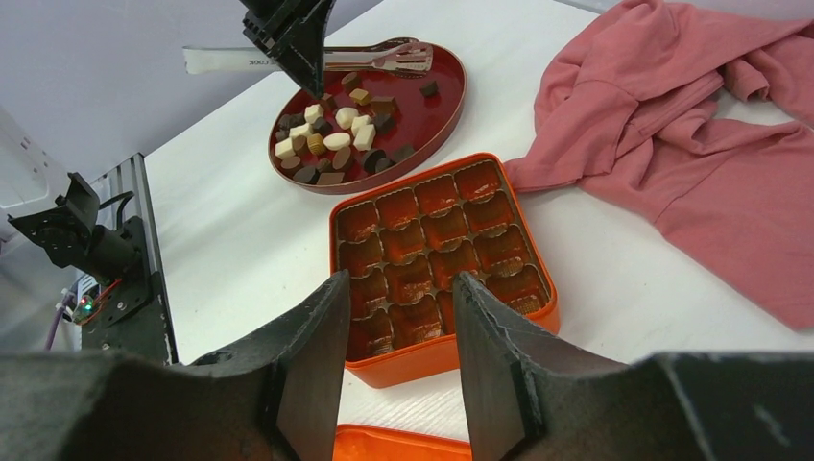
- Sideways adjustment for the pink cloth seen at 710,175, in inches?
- 10.9 inches right or so.
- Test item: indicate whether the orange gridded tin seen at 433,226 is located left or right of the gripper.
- I'm going with right.
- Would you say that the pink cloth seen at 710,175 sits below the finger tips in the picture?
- No.
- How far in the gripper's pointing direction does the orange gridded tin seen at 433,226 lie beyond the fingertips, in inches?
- Something like 7.1 inches.
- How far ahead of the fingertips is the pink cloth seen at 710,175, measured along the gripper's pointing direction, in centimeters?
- Approx. 19.3 centimeters.
